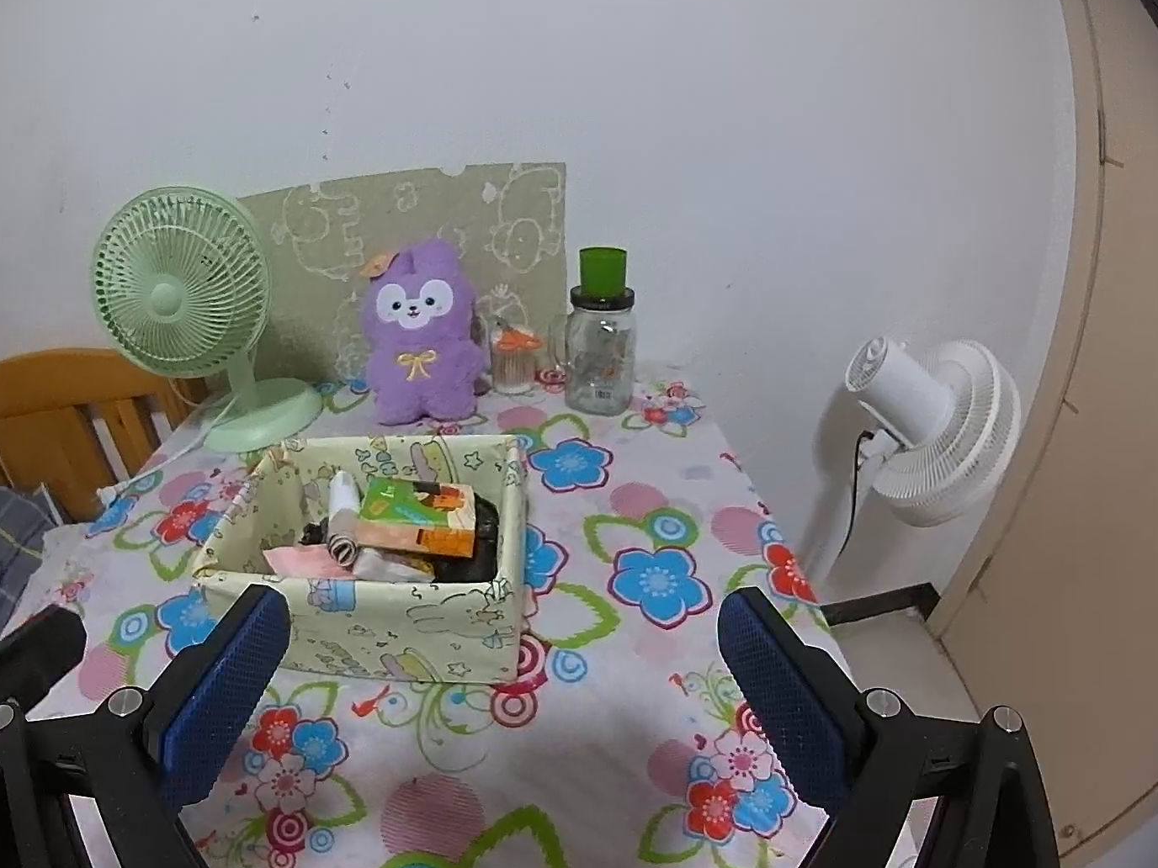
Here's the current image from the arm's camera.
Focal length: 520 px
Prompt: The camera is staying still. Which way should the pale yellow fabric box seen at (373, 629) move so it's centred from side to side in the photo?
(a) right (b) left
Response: a

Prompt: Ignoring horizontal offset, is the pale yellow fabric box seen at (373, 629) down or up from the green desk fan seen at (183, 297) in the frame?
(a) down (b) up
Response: a

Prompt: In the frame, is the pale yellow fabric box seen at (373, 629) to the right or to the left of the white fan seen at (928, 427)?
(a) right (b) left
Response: b

